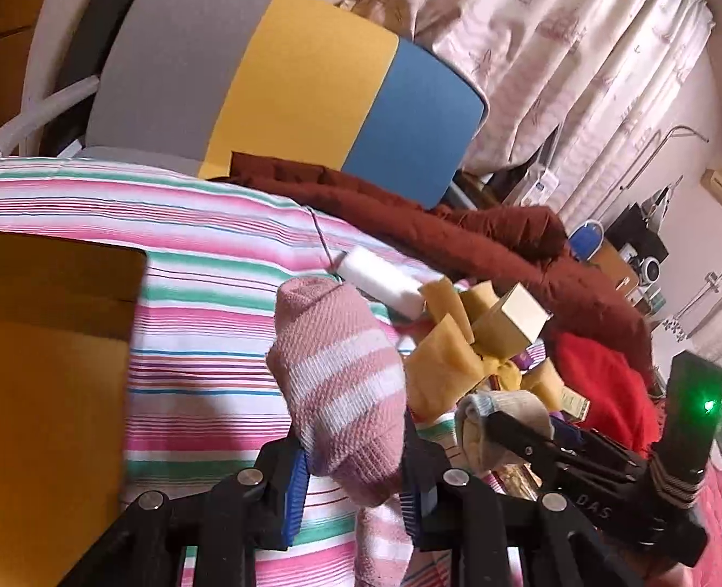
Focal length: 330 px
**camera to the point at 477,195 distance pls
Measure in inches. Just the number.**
45.3

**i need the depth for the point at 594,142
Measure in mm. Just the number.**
1144

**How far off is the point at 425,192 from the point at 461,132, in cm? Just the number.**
24.5

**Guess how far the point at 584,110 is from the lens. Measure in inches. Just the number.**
39.2

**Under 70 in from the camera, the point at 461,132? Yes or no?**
Yes.

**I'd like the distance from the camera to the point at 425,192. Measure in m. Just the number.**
1.040

